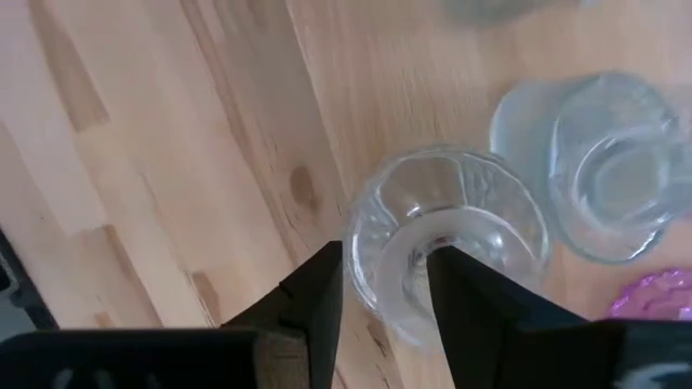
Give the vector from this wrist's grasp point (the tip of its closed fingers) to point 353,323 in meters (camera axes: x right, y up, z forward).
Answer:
(-0.010, -0.081, 0.161)

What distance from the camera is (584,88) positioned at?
0.170 m

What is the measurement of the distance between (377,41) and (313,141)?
0.273 feet

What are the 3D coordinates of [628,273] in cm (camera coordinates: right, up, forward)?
(15.3, -4.4, 19.3)

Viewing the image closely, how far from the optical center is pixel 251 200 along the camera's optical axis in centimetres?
25.3

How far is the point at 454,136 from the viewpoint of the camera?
18.4 cm

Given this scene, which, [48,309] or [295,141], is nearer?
[295,141]

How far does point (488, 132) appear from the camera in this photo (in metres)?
0.182

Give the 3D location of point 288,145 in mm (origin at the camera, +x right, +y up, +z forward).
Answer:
(-44, 34, 240)

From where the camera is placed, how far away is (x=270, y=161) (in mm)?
244

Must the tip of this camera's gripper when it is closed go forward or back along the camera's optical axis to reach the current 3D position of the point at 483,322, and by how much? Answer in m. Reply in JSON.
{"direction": "back", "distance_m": 0.041}

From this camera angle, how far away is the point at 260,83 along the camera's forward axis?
0.231 metres

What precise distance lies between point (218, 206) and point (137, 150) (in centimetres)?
7.1

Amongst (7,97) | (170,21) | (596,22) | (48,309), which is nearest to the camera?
(596,22)

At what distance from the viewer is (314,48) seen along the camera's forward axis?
180 millimetres

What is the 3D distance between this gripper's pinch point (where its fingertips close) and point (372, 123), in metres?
0.096

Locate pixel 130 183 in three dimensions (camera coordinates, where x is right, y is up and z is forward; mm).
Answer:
(-165, 9, 259)

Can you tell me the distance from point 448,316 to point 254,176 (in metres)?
0.191

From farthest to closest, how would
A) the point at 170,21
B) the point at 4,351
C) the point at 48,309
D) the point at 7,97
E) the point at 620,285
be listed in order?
the point at 48,309, the point at 7,97, the point at 170,21, the point at 620,285, the point at 4,351

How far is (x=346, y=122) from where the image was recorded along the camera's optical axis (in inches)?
7.42

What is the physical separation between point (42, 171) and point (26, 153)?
1.7 cm

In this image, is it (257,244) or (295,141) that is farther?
(257,244)

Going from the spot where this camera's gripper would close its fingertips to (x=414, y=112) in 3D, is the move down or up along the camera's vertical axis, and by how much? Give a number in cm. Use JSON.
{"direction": "up", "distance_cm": 6.1}

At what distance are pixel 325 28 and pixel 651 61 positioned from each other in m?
0.158

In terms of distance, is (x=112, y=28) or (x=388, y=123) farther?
(x=112, y=28)

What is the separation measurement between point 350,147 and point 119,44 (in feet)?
0.585

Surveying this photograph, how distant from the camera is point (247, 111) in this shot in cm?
23.7
